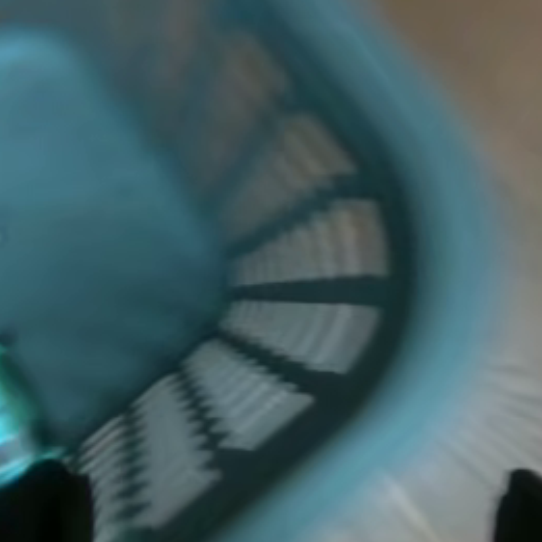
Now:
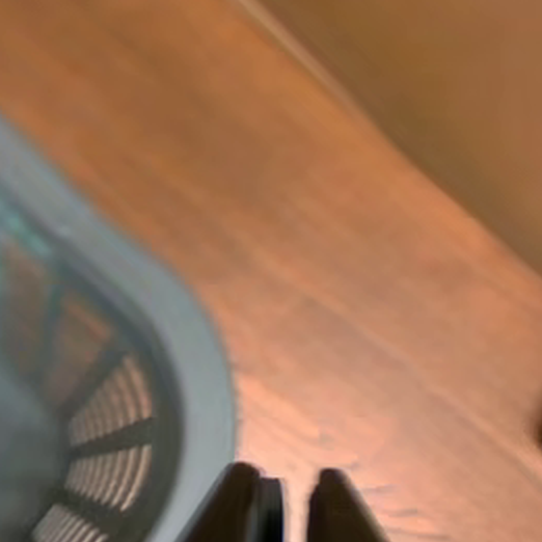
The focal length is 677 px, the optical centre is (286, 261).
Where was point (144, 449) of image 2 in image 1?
[344, 309]
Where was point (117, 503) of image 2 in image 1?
[299, 359]
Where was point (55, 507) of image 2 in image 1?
[210, 343]
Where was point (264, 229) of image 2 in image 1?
[469, 90]
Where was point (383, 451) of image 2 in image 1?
out of view
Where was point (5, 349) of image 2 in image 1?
[180, 171]
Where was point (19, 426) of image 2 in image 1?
[183, 254]
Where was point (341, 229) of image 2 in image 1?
out of view
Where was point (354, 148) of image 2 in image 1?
out of view
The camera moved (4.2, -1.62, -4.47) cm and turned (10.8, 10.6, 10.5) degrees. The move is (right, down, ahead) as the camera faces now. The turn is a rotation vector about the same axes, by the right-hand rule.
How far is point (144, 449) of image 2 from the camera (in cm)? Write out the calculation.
In image 1: (344, 309)
Lens distortion: small
With the camera's turn undone = (344, 309) rotated by (-10.8, -10.6, -10.5) degrees = (239, 440)
Disparity in x = 239 - 144 = 95 px
Pixels from centre = 239 - 286 = -47 px
Depth = (focal length * move right - pixels from centre * move ahead) / disparity = (677 * 4.2 - (-47) * (-4.47)) / 95 = (2843.4 - 210.09) / 95 = 2633.31 / 95 = 27.7 cm
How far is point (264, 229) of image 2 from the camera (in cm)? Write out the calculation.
In image 1: (469, 90)
Lens distortion: small
With the camera's turn undone = (469, 90) rotated by (-10.8, -10.6, -10.5) degrees = (316, 206)
Disparity in x = 316 - 264 = 52 px
Pixels from centre = 316 - 286 = 30 px
Depth = (focal length * move right - pixels from centre * move ahead) / disparity = (677 * 4.2 - 30 * (-4.47)) / 52 = (2843.4 - (-134.1)) / 52 = 2977.5 / 52 = 57.3 cm
